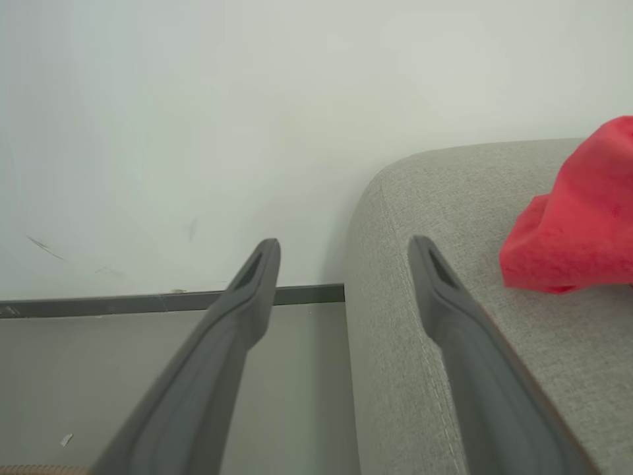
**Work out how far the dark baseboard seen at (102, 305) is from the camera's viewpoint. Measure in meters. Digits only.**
0.635

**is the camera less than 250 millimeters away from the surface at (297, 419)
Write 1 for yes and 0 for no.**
0

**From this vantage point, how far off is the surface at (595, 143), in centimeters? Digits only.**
14.2

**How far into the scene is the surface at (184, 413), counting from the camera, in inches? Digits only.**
2.3

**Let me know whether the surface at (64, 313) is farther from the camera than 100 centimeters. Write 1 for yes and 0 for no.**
0

